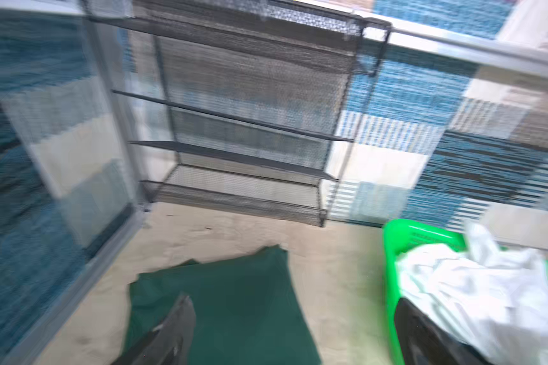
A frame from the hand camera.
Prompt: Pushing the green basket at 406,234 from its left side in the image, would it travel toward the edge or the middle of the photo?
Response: The edge

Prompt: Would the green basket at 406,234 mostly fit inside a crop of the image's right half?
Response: Yes

